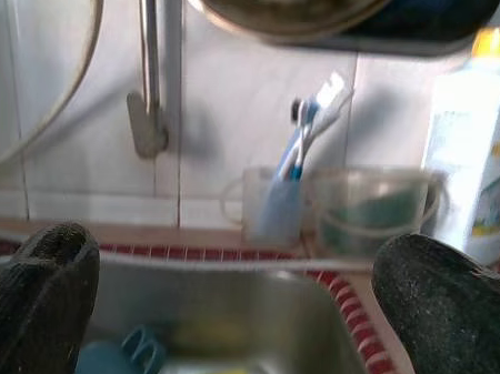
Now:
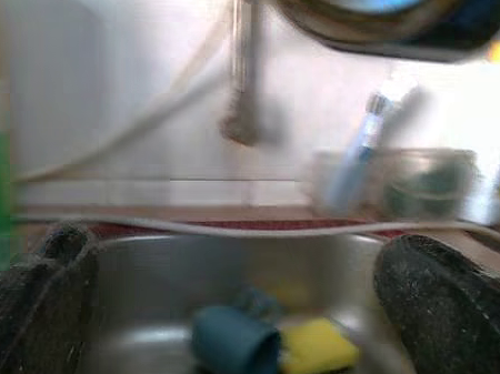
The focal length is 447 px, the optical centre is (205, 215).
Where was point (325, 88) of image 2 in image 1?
[262, 91]
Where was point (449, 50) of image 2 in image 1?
[420, 41]
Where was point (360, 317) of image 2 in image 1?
[285, 371]
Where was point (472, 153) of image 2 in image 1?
[444, 176]
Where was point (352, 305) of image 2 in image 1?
[278, 355]
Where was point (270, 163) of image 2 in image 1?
[200, 179]
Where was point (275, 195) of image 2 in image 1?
[208, 216]
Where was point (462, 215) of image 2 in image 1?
hidden
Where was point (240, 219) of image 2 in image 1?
[153, 242]
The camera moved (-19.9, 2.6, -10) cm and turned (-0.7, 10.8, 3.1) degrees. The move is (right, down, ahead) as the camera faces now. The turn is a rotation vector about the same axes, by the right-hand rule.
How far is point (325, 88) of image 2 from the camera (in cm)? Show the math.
Match in image 1: (262, 91)
Lens distortion: small
With the camera's turn undone = (262, 91) rotated by (0.7, -10.8, -3.1) degrees = (171, 85)
Shift in x = 171 - 325 = -154 px
Pixels from centre = 171 - 205 = -34 px
Depth = (focal length * move right - pixels from centre * move ahead) / shift = (447 * (-19.9) - (-34) * (-10)) / (-154) = (-8895.3 - 340) / (-154) = -9235.3 / (-154) = 60.0 cm
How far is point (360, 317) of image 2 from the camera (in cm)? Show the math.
Match in image 1: (285, 371)
Lens distortion: small
With the camera's turn undone = (285, 371) rotated by (0.7, -10.8, -3.1) degrees = (208, 360)
Shift in x = 208 - 360 = -152 px
Pixels from centre = 208 - 205 = 3 px
Depth = (focal length * move right - pixels from centre * move ahead) / shift = (447 * (-19.9) - 3 * (-10)) / (-152) = (-8895.3 - (-30)) / (-152) = -8865.3 / (-152) = 58.3 cm
